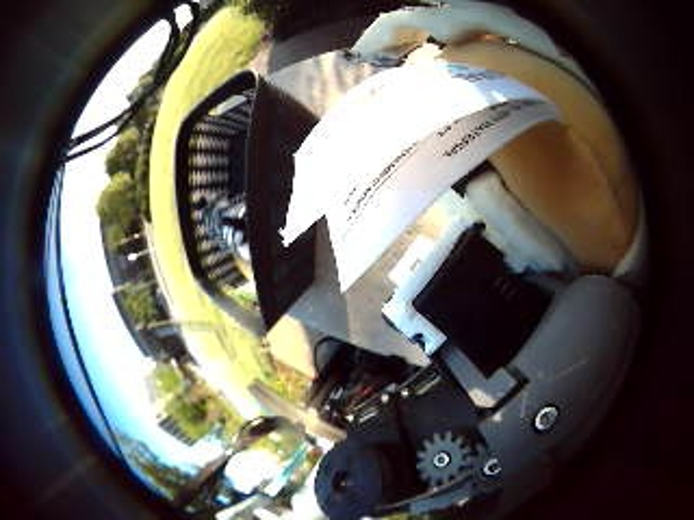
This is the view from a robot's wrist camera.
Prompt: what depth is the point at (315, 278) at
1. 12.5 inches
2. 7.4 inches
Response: 1

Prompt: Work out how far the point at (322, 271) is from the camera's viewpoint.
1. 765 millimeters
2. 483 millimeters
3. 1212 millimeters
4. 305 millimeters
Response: 4

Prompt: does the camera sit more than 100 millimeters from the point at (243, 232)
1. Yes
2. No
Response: 1

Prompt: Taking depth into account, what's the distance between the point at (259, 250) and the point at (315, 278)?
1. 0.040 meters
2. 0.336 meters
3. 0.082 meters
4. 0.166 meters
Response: 4

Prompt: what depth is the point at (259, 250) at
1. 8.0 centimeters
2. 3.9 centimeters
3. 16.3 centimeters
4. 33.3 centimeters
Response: 3

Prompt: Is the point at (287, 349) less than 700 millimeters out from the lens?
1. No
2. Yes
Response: 1

